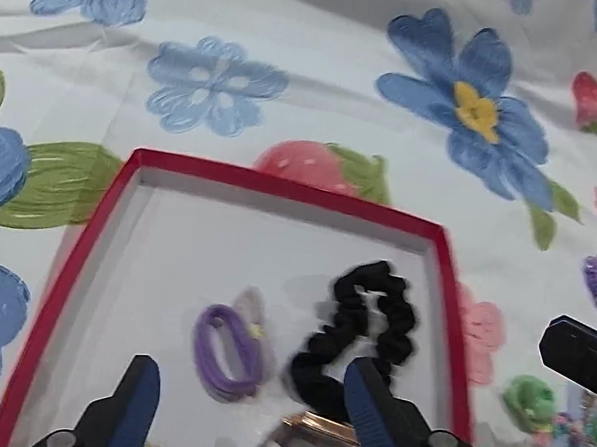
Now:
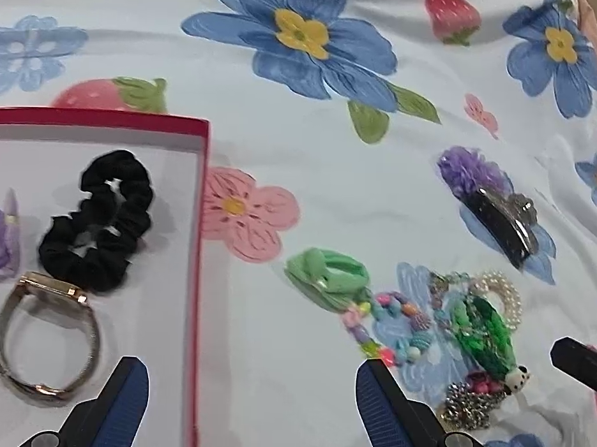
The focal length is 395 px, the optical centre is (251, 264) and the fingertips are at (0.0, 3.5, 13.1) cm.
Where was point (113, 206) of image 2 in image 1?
[370, 324]
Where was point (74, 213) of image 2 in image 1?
[327, 329]
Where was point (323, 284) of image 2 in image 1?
[530, 412]
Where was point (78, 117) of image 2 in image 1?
[307, 193]
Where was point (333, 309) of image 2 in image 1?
[528, 431]
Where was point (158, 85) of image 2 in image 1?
[377, 164]
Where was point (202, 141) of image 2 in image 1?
[439, 249]
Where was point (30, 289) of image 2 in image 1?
[303, 429]
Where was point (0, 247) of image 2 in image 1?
[244, 363]
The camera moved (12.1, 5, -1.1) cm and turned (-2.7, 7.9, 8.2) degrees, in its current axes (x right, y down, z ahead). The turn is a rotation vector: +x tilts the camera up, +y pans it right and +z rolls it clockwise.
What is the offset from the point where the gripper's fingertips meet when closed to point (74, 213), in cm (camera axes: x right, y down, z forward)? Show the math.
Same point in image 1: (327, 329)
Lens distortion: too large to triangulate
Depth by eye ≈ 21.2 cm
Right of the camera ≈ -10.3 cm
Down from the camera ≈ -2.9 cm
Offset = (right, down, depth) - fingertips = (-10.3, -2.9, 21.2) - (0.0, 3.5, 13.1) = (-10.3, -6.4, 8.1) cm
Would closing now pinch that exact spot? no
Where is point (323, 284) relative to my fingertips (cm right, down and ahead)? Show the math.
Same point in image 1: (530, 412)
Lens distortion: too large to triangulate
Depth by eye ≈ 23.6 cm
Right of the camera = (x - centre x) * depth / focal length = (323 - 251) * 23.6 / 395 = 4.3 cm
Down from the camera = (y - centre y) * depth / focal length = (284 - 264) * 23.6 / 395 = 1.2 cm
Offset = (right, down, depth) - fingertips = (4.3, 1.2, 23.6) - (0.0, 3.5, 13.1) = (4.3, -2.3, 10.5) cm
Would closing now pinch that exact spot? no
